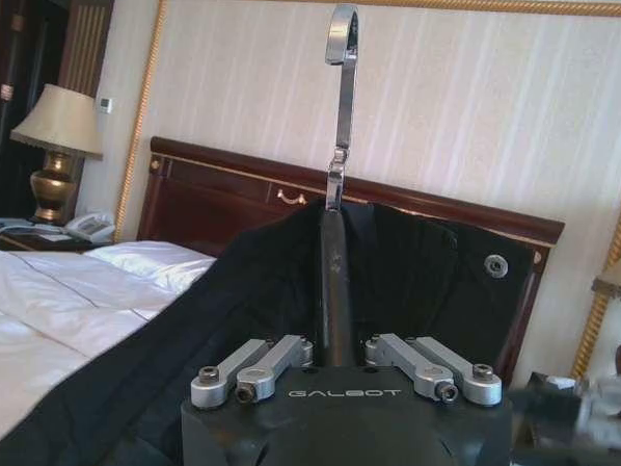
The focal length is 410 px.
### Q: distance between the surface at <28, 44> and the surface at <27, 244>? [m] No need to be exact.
2.0 m

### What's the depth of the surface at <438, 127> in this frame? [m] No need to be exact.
1.7 m

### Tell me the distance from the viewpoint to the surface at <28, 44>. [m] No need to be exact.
3.0 m

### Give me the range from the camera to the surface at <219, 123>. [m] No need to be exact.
2.1 m

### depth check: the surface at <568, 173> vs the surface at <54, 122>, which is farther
the surface at <54, 122>

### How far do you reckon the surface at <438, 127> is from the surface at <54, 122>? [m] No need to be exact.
1.9 m

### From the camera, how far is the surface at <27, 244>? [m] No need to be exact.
1.8 m

